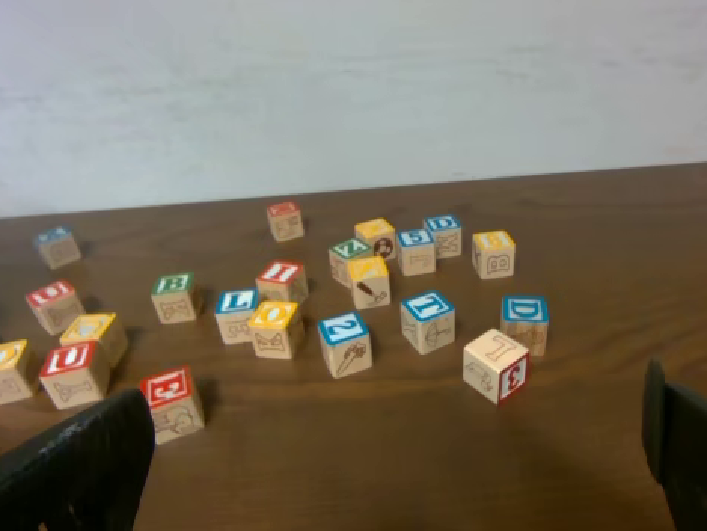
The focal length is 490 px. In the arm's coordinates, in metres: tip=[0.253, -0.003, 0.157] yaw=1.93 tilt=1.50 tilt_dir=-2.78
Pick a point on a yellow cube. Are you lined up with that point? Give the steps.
Yellow cube: pixel (0, 370)
Spot straight below the gripper: below the picture
Offset right in the picture ≈ -0.276 m
Offset up in the picture ≈ 0.179 m
Picture right, in the arm's axes = (cos(yaw), sin(yaw)) = (cos(1.93), sin(1.93)) = (-0.352, 0.936)
Picture up, in the arm's axes = (-sin(yaw), cos(yaw)) = (-0.936, -0.352)
Move = offset right * picture right + offset up * picture up = -0.276 * (-0.352, 0.936) + 0.179 * (-0.936, -0.352) = (-0.070, -0.321) m
New position = tip + move = (0.253, -0.003) + (-0.070, -0.321) = (0.183, -0.324) m
Length of the move = sqrt((-0.070)^2 + (-0.321)^2) = 0.329 m
Lined up (within 0.02 m)? 0.329 >= 0.02, so no
